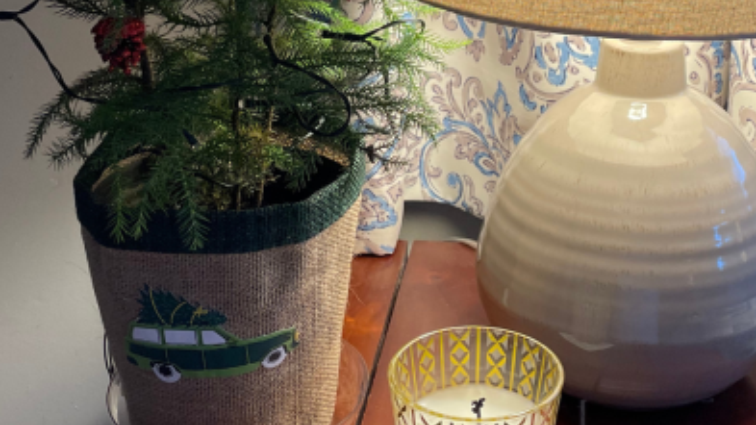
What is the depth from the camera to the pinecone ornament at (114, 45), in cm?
59.9
